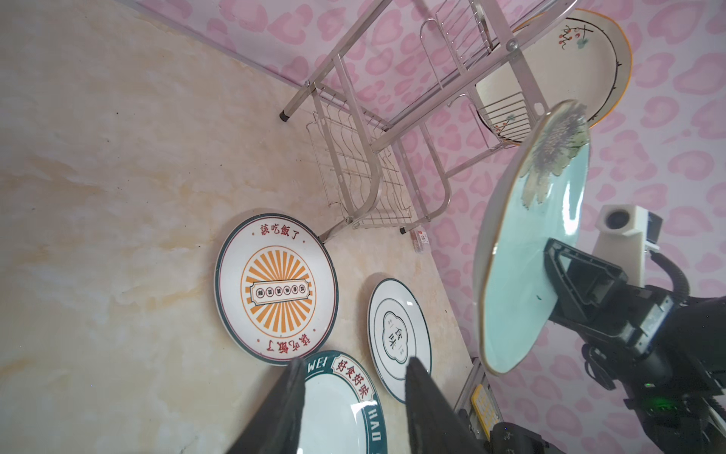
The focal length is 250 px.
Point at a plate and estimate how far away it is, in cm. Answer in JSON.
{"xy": [276, 281], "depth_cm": 33.0}
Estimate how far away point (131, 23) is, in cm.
31.4
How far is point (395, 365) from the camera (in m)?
0.447
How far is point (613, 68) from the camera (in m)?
0.406
